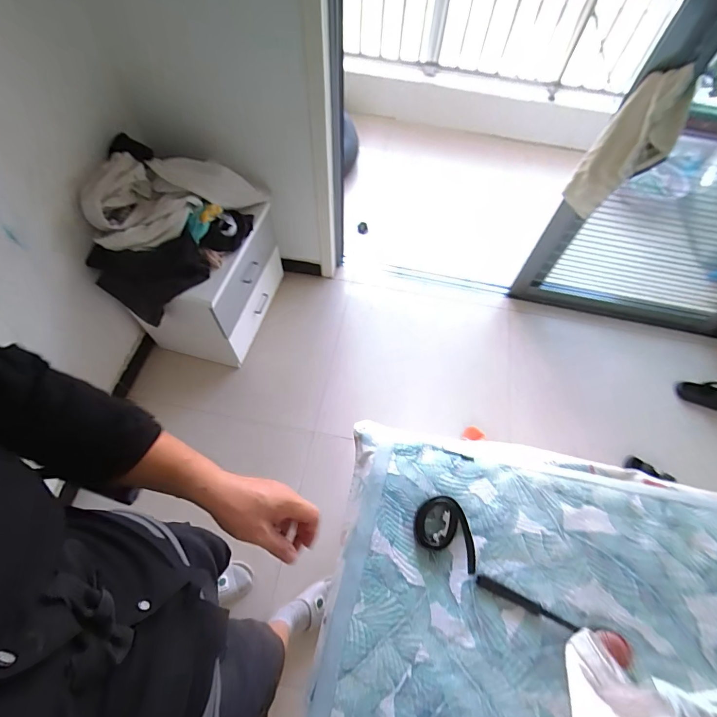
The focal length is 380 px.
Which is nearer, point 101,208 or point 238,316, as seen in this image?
point 101,208

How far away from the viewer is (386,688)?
2.651 feet

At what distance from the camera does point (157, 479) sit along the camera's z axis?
1.467 feet

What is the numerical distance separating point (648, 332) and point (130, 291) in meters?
2.172

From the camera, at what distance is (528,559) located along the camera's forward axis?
0.927m

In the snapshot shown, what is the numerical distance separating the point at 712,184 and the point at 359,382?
194.2 centimetres

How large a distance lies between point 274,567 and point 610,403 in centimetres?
158.7

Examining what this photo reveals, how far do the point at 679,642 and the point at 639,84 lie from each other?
1443 mm

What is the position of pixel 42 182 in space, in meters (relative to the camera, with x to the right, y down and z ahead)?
(-0.876, -0.488, 1.080)

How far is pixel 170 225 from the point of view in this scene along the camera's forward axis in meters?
1.199

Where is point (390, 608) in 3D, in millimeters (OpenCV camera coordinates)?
(74, 579, 879)

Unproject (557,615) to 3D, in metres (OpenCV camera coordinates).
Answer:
(0.461, 0.595, 0.873)

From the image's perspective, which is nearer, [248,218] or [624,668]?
[624,668]

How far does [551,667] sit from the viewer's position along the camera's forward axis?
82.8 centimetres

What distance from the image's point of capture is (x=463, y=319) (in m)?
1.907

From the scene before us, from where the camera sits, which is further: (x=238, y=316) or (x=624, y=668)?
(x=238, y=316)

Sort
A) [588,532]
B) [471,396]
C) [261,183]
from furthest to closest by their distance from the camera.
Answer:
[471,396] > [261,183] > [588,532]

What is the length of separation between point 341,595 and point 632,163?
4.907 feet

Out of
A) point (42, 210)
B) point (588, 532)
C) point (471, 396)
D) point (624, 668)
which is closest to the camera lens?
point (624, 668)

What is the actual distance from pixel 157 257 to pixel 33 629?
3.885 feet

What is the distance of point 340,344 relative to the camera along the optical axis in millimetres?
1927

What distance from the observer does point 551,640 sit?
849 mm

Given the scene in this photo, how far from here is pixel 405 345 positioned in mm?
1940
